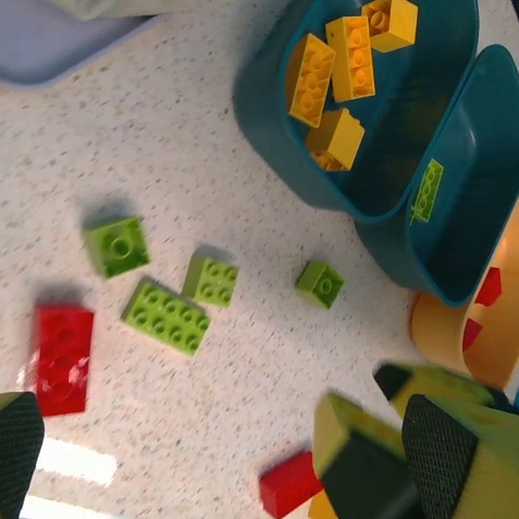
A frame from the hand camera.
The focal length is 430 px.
Input: If you nudge a selection box from the yellow brick @ [309, 70] to the square green brick @ [115, 245] on this image using arrow keys, do you press right or left?
Output: left
Input: If a gripper meant to grasp the leftmost of the square green brick @ [115, 245] or the yellow brick @ [309, 70] in the image slipped onto the other one, which did it end up grasping?
Output: the yellow brick
